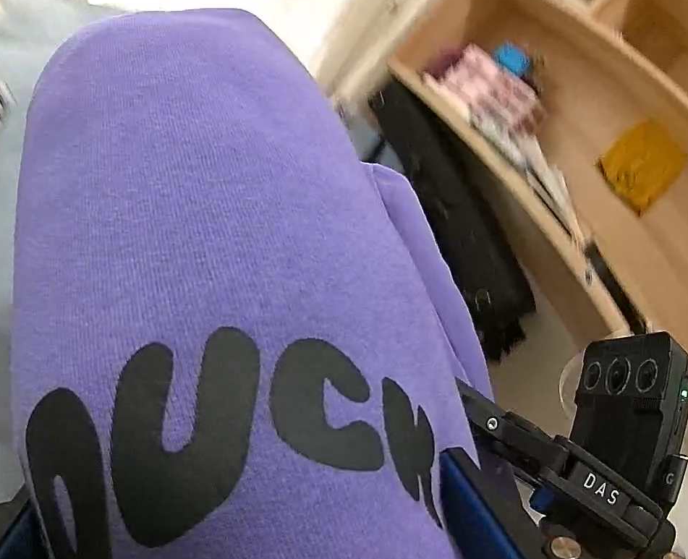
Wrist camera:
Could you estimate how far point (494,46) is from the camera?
about 126.0 centimetres
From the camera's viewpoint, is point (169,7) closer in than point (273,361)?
no
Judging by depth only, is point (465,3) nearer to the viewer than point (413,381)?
no
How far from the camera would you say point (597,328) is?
about 96.5 centimetres
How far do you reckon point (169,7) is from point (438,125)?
about 81.6 centimetres
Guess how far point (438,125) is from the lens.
about 120.8 centimetres
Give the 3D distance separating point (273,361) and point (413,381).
about 3.9 centimetres
